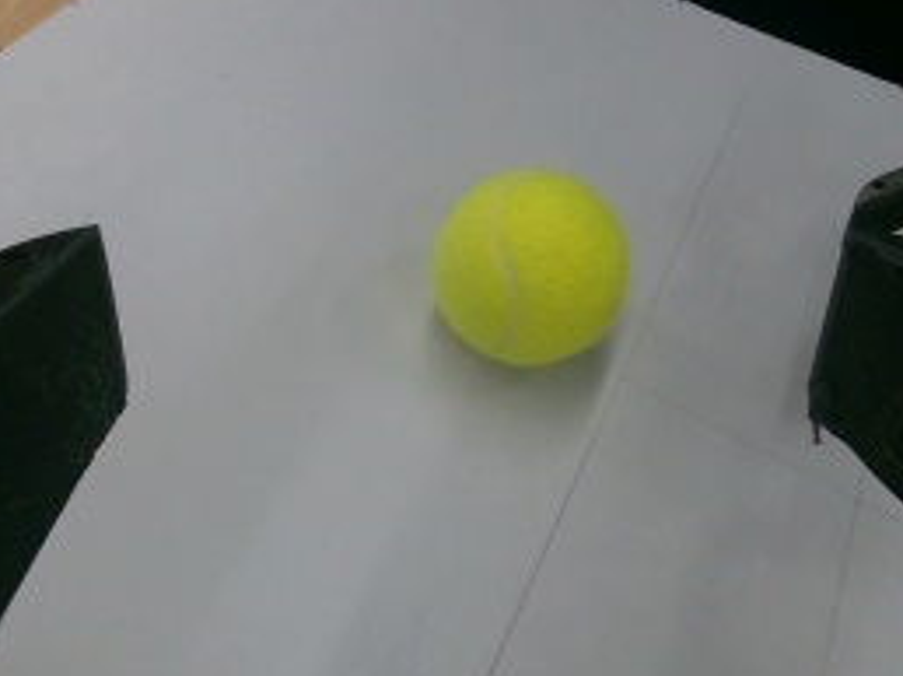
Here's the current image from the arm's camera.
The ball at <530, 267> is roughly 2.5 inches across.
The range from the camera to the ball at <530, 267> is 9.2 inches.
